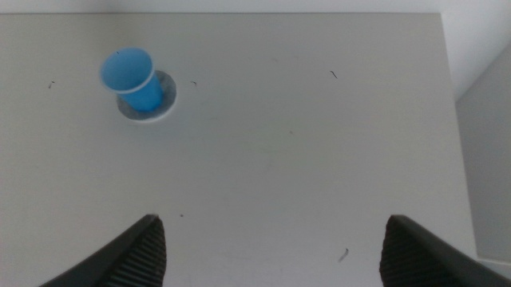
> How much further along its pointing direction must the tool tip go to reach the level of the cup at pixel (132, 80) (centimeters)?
38.0cm in the pointing direction.
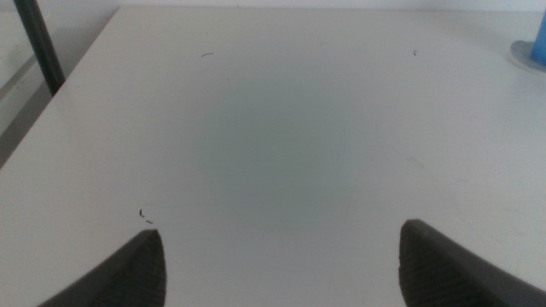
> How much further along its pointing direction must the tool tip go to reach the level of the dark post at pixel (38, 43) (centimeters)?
30.2cm in the pointing direction.
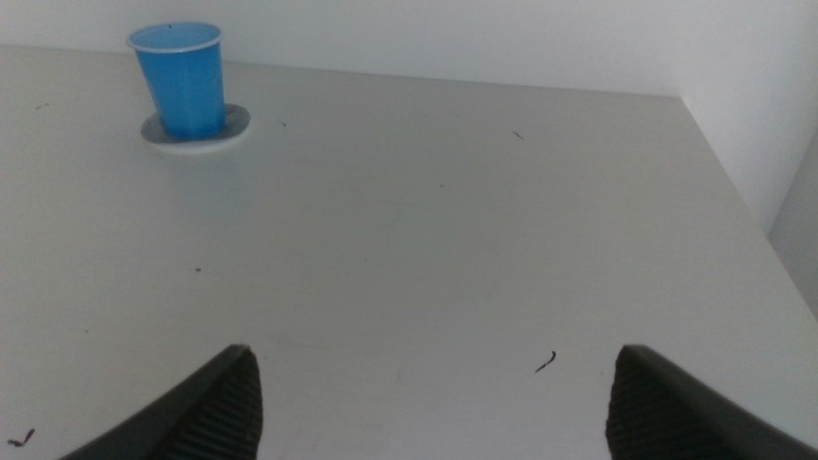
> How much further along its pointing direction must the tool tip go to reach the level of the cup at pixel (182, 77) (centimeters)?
36.0cm in the pointing direction.
